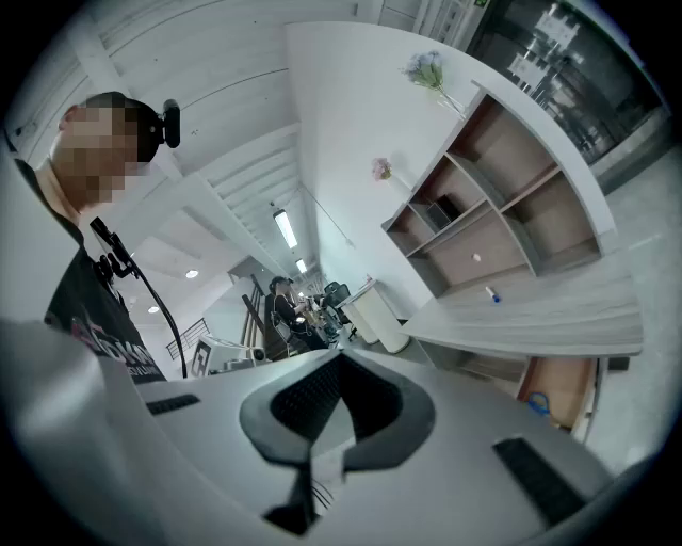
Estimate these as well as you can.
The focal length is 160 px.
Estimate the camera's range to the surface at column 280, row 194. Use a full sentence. The camera sees the surface at column 280, row 194 at a depth of 2.08 metres.
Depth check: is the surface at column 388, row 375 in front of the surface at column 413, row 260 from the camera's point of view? Yes.
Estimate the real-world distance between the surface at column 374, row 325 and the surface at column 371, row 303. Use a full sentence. distance from the surface at column 374, row 325 to the surface at column 371, row 303 is roughly 0.22 metres
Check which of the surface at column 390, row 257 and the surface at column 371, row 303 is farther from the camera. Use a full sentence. Between the surface at column 390, row 257 and the surface at column 371, row 303, the one lying at greater depth is the surface at column 371, row 303.
